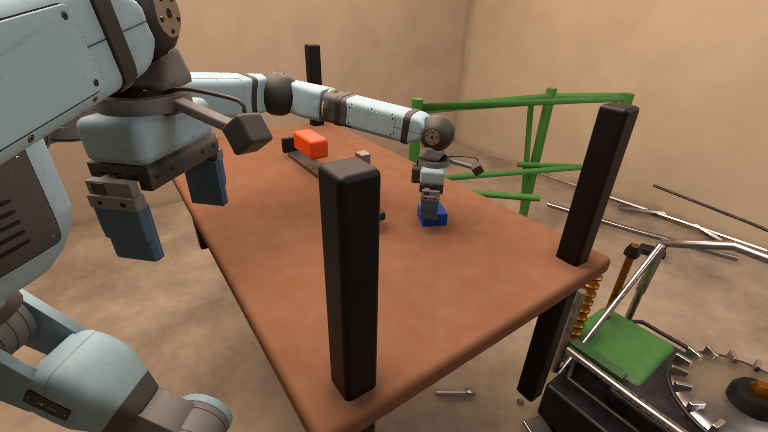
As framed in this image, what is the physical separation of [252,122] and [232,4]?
267.4 cm

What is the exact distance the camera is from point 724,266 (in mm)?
2213

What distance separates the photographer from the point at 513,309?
0.665 meters

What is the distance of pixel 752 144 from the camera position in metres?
2.212

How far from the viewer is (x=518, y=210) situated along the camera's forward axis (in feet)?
9.082

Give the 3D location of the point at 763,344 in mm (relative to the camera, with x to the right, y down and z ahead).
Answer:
(1691, 573, 1694)

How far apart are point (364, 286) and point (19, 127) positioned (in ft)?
1.025

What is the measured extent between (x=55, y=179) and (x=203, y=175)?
33.1cm

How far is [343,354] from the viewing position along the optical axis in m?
0.462

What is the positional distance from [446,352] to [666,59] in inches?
110.56

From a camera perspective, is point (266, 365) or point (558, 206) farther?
point (558, 206)

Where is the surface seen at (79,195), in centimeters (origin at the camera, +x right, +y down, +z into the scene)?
(-192.0, -12.9, 239.6)

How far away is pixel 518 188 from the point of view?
310.9 centimetres

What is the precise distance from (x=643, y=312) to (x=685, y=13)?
6.049ft

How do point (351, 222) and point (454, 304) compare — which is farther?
point (454, 304)

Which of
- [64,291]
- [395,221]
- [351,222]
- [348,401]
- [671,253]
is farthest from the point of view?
[671,253]

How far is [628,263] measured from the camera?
132.7 centimetres

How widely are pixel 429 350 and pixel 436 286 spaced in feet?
0.509

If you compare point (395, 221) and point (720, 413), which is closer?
point (395, 221)

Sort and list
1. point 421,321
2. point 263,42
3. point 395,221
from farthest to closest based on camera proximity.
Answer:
point 263,42, point 395,221, point 421,321

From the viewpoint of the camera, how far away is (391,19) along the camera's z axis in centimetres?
314.6

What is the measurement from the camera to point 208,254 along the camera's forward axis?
219.3 centimetres

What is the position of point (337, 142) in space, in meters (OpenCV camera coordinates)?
(-0.177, -0.280, 1.448)
